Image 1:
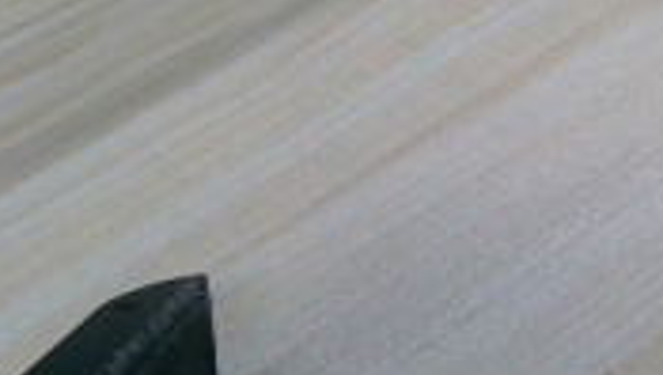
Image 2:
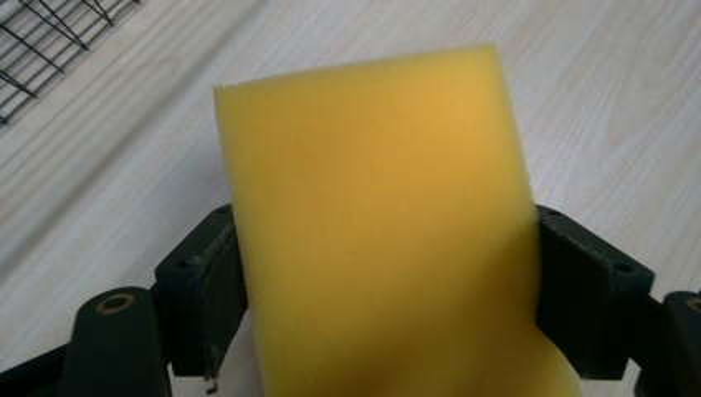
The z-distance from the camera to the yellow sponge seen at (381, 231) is 7.7 cm.
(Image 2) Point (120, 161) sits 13.5 cm from the camera.
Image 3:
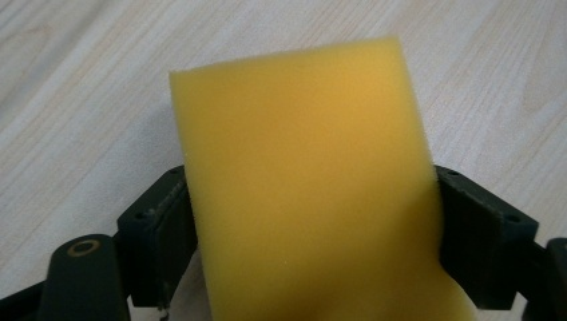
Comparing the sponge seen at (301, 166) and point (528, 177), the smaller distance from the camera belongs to the sponge seen at (301, 166).
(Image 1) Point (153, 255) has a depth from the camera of 12.3 cm.
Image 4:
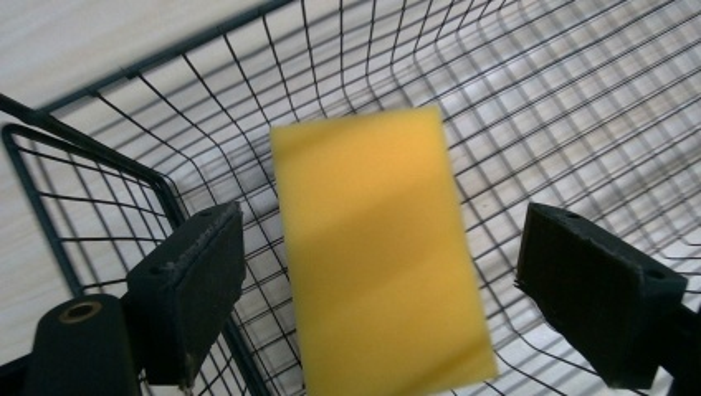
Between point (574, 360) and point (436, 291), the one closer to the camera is point (436, 291).
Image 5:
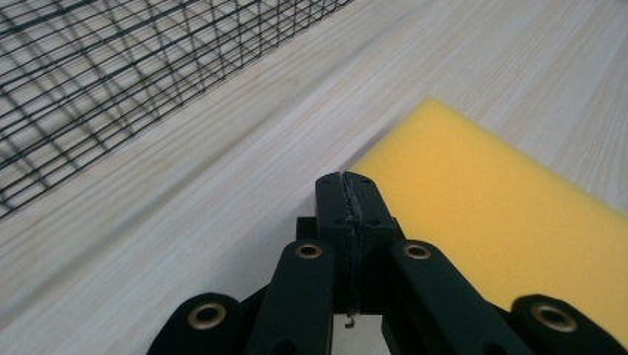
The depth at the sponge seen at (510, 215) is 14.5 cm.
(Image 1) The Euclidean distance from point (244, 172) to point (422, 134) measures 2.8 cm.
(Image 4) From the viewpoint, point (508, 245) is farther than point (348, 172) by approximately 3.2 cm.
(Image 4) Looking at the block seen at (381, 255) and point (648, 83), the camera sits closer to the block seen at (381, 255).
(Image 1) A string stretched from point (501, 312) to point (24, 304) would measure 6.6 cm.
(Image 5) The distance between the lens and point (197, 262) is 12.5 cm.
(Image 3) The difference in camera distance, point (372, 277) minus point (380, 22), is -4.4 cm.
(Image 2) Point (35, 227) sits 12.8 cm from the camera.
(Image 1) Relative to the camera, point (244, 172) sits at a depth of 12.9 cm.
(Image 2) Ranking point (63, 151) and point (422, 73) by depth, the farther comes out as point (63, 151).
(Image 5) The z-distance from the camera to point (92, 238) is 12.5 cm.
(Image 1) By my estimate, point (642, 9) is 13.8 cm from the camera.
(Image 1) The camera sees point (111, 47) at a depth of 14.6 cm.
